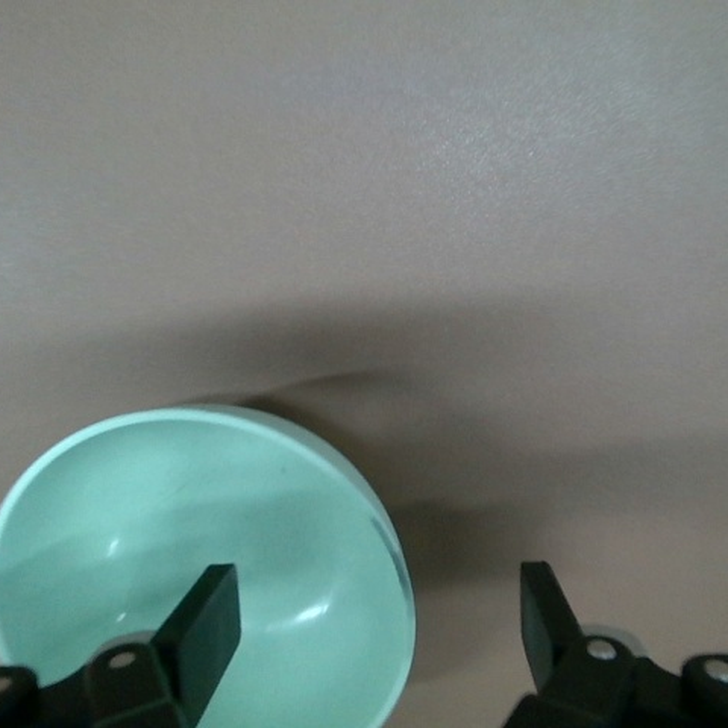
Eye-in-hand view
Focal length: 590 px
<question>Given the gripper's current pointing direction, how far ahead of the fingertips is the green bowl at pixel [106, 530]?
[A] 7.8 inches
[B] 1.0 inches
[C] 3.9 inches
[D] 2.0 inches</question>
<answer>[D] 2.0 inches</answer>
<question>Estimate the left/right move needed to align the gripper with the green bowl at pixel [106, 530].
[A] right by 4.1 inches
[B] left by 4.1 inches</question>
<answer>[B] left by 4.1 inches</answer>
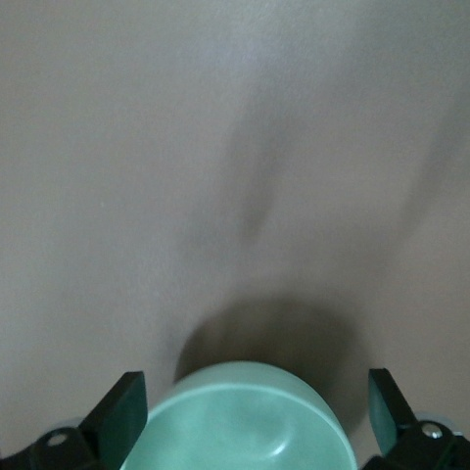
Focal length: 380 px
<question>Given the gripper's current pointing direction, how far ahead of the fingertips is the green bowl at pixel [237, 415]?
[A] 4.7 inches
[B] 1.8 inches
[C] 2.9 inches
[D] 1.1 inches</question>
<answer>[C] 2.9 inches</answer>
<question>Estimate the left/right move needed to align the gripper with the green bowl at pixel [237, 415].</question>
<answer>left by 0.7 inches</answer>
